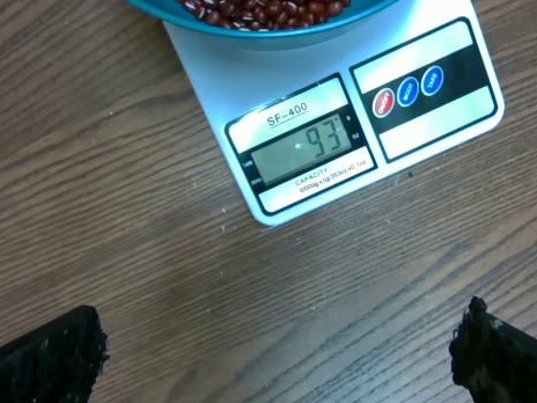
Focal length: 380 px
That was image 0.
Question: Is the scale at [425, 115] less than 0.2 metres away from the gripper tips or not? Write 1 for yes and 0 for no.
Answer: 1

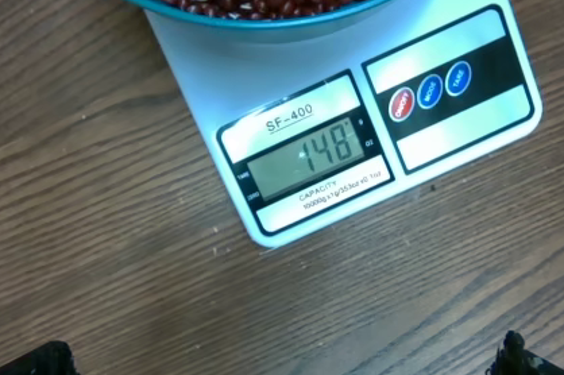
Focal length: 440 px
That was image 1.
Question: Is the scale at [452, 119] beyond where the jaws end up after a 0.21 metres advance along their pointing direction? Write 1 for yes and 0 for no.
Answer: 0

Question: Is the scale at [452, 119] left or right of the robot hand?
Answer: right

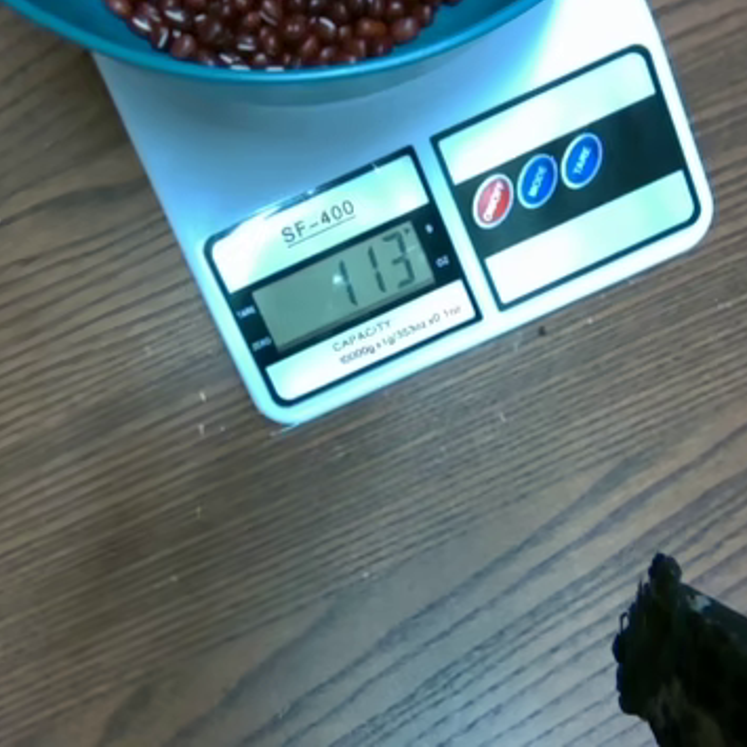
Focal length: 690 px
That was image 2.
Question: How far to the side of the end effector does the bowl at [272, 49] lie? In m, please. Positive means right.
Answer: -0.011

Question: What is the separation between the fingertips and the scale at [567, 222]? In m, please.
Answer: 0.155

